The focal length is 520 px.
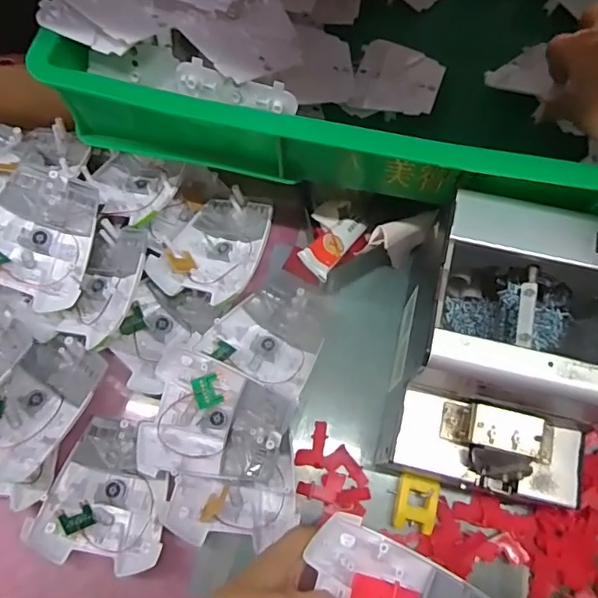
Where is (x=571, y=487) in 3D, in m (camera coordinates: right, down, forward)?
(0.178, 0.123, 0.337)

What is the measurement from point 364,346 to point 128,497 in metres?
0.23

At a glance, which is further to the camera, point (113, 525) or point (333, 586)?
point (113, 525)

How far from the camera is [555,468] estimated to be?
0.34 m

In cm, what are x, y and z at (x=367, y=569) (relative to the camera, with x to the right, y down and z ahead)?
(4.0, 15.6, 29.7)

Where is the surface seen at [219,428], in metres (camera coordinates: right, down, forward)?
(-0.063, 0.103, 0.410)

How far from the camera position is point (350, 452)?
0.42m

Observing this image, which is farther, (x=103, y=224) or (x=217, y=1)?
(x=103, y=224)

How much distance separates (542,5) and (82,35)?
372mm

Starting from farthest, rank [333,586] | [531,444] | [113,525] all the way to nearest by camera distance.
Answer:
[113,525] > [531,444] > [333,586]

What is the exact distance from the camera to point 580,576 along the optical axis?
38.1cm

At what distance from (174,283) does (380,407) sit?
0.676 ft

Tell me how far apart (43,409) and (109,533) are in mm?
108

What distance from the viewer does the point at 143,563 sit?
38.4 centimetres

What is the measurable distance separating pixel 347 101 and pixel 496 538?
0.35 meters

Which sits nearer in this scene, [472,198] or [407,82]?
[472,198]

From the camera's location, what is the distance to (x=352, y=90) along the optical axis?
0.39 m

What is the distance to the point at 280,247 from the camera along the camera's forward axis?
1.608ft

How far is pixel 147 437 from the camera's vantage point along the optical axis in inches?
16.05

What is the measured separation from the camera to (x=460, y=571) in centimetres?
38.9

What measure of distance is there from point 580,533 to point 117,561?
34.6cm

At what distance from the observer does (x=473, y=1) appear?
448mm

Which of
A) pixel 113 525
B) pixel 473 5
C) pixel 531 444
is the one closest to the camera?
pixel 531 444
